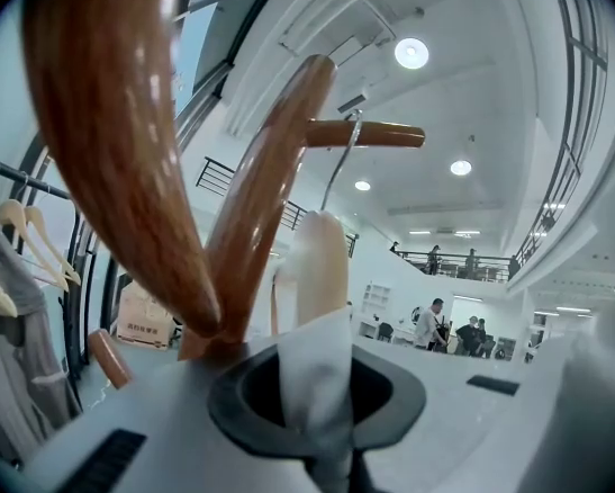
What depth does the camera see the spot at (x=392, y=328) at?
445.7 cm.

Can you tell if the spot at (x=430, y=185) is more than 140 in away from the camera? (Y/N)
Y.

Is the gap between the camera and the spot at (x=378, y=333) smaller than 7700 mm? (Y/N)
Y.

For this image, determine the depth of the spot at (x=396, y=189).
598.8 cm.

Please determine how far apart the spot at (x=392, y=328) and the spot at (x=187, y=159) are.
658.0 cm.

